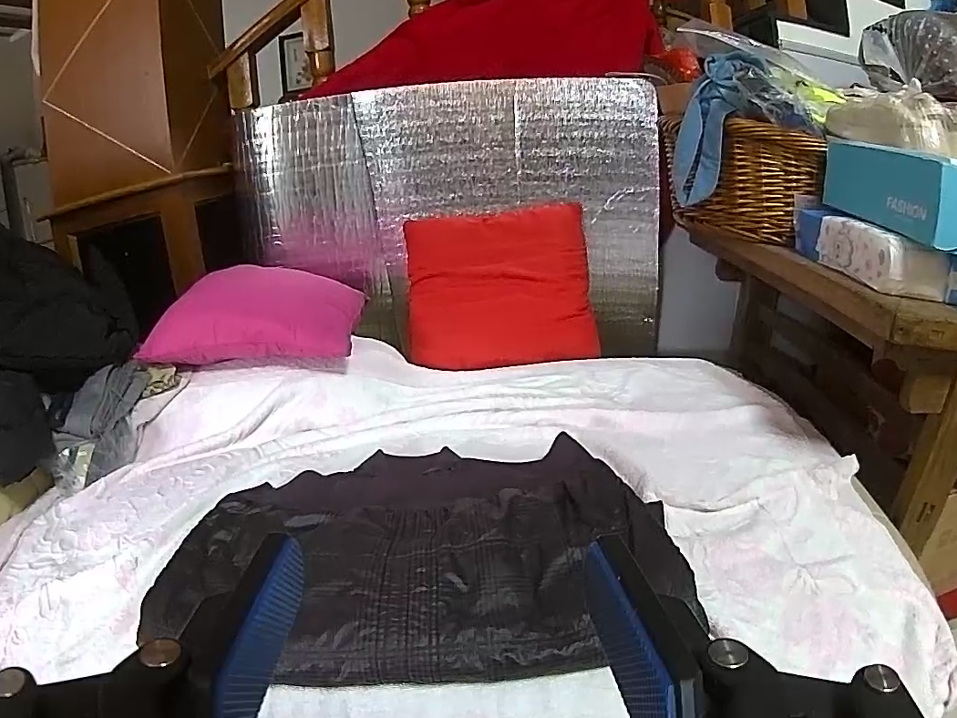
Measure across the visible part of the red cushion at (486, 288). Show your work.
Physical size ≈ 39.6 cm
Edge pixels: (409, 296), (588, 279)
Size in pixels = sqrt((588 - 409)^2 + (296 - 279)^2) = 180 px
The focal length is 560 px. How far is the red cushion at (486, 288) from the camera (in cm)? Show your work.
Depth = focal length * physical size / size in pixels = 560 * 39.6 / 180 = 123.2 cm
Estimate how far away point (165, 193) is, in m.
1.09
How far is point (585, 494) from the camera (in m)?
0.59
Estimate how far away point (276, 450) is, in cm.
86.2
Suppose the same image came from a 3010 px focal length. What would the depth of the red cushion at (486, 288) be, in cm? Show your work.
Depth = focal length * physical size / size in pixels = 3010 * 39.6 / 180 = 662.2 cm
